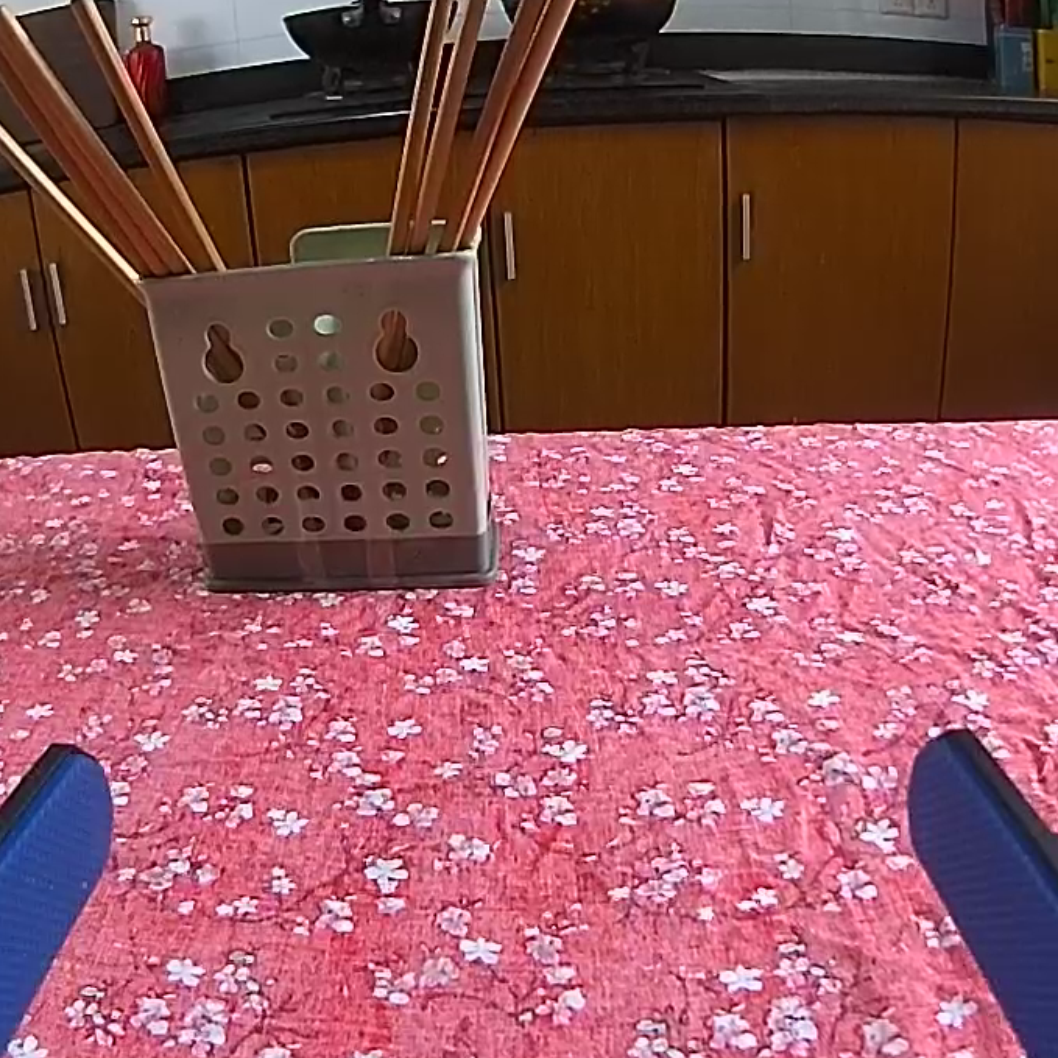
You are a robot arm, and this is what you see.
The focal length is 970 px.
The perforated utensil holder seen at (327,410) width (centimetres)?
about 12.9 cm
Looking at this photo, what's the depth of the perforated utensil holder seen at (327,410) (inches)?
about 14.8 in
